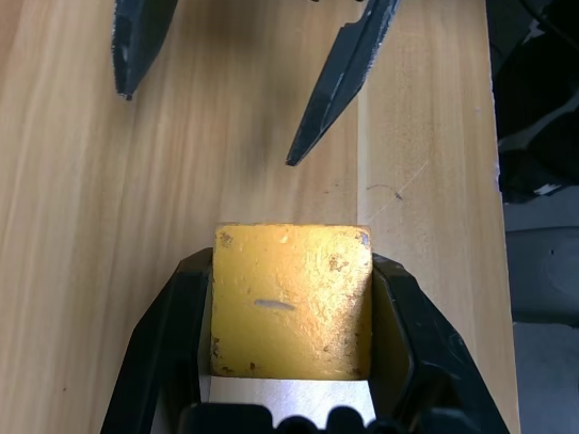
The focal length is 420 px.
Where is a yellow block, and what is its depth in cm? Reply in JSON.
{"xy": [291, 290], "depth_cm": 10.7}
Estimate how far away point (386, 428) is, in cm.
6.4
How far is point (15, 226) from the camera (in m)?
0.233
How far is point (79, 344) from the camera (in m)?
0.220
